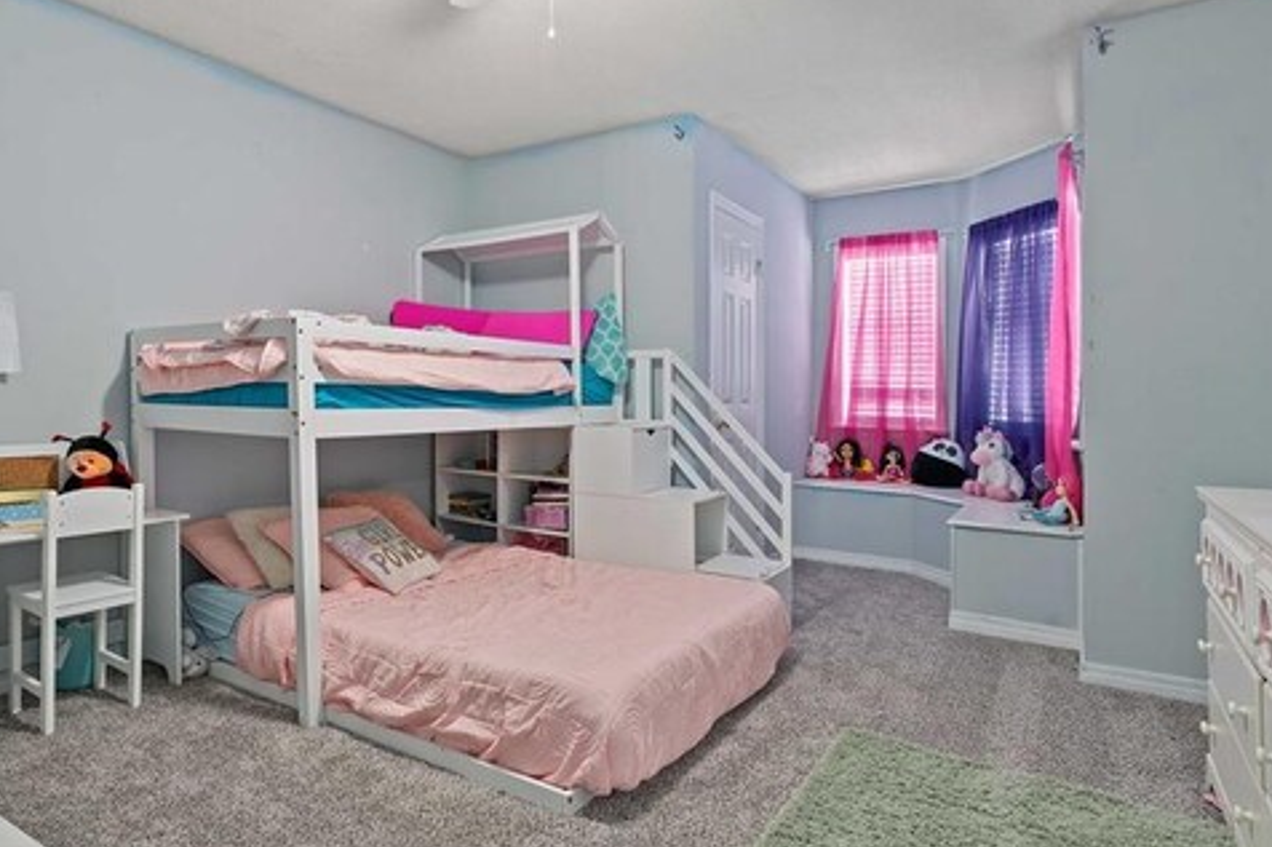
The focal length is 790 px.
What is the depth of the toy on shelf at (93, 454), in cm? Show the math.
Edge pixels: (59, 489), (134, 480)
Actual span ≈ 27.0 cm
Span in the image = √((134 - 59)² + (489 - 480)²) = 76 px
Distance = focal length × actual span / span in the image = 790 × 27.0 / 76 = 280.7 cm
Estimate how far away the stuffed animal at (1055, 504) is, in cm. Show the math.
Edge pixels: (1021, 516), (1081, 515)
Actual span ≈ 28.3 cm
Span in the image = √((1081 - 1021)² + (516 - 515)²) = 60 px
Distance = focal length × actual span / span in the image = 790 × 28.3 / 60 = 372.6 cm
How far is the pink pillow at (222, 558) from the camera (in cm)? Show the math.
Edge pixels: (182, 523), (265, 587)
Actual span ≈ 41.8 cm
Span in the image = √((265 - 182)² + (587 - 523)²) = 105 px
Distance = focal length × actual span / span in the image = 790 × 41.8 / 105 = 314.5 cm
